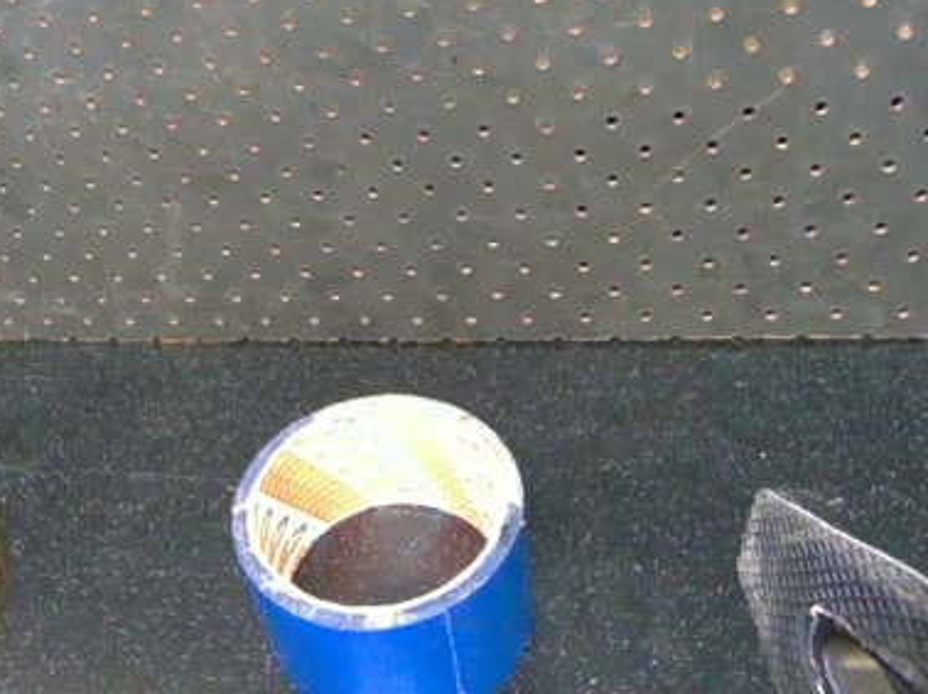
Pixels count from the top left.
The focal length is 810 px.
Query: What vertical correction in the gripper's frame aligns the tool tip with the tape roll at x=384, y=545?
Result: 0.154 meters down
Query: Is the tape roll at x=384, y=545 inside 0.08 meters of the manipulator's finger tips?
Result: no
